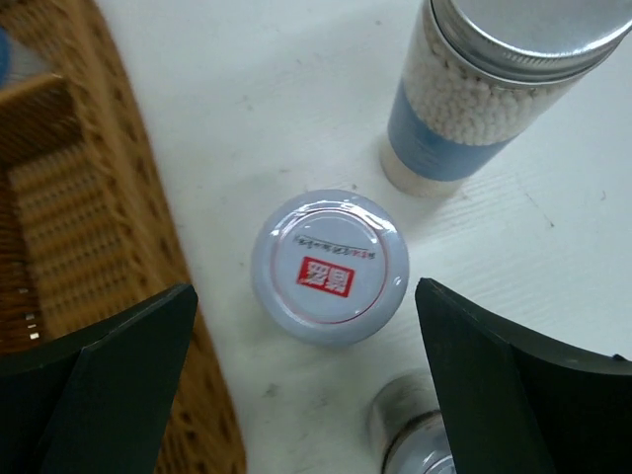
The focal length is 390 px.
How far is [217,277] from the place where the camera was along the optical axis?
0.247 m

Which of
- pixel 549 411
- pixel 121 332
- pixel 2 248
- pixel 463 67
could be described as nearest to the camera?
pixel 549 411

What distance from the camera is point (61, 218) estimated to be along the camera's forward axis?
9.90 inches

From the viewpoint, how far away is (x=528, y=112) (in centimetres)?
13.1

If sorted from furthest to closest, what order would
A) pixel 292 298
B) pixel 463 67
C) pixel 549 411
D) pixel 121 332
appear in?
pixel 292 298 > pixel 463 67 > pixel 121 332 > pixel 549 411

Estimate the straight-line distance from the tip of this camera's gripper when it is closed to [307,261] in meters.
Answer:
0.011

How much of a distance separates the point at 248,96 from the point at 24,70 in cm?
13.3

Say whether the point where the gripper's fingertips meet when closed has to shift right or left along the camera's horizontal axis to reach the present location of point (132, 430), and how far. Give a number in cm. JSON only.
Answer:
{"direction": "left", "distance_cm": 4.3}

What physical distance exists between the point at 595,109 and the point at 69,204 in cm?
34.8

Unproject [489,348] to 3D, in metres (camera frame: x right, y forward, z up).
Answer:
(0.037, 0.084, -0.023)

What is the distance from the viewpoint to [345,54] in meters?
0.264

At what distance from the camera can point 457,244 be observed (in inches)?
9.47

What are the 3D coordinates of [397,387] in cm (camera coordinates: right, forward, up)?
(4.4, 21.5, -8.2)

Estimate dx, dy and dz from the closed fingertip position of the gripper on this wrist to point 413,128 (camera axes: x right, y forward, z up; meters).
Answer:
(0.047, 0.021, 0.068)

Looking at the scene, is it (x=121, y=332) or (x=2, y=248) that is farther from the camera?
(x=2, y=248)

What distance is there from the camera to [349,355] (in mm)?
235

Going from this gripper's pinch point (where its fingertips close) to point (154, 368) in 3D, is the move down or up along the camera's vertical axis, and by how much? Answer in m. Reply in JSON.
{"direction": "down", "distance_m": 0.018}

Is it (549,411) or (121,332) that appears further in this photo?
(121,332)

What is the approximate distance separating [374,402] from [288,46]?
0.239 metres

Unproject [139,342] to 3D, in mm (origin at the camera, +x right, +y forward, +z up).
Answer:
(-48, 104, -27)

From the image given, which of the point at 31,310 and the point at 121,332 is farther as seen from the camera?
the point at 31,310

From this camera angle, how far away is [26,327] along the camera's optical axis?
22.6 cm

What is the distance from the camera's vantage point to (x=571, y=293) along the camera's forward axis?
23.2 centimetres

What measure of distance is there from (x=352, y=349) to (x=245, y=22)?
0.234 meters

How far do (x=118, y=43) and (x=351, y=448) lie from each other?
31.4cm

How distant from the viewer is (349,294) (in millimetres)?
147

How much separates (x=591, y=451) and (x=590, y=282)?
21.5 cm
